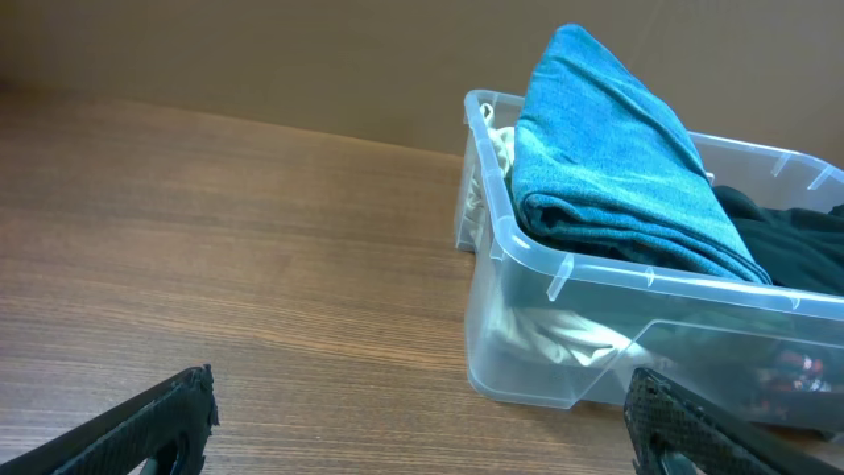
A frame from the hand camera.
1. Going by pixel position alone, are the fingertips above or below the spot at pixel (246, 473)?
Above
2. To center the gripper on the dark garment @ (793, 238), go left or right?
Right
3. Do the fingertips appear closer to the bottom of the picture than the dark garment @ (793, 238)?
Yes
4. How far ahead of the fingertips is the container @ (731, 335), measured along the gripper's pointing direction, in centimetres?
About 12.2 cm
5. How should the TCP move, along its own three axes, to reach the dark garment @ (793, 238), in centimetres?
Right: 30.2 cm / down: 7.9 cm / forward: 24.0 cm
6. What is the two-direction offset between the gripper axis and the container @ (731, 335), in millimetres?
Right: 176 mm / down: 83 mm
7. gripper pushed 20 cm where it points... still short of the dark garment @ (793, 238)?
Yes
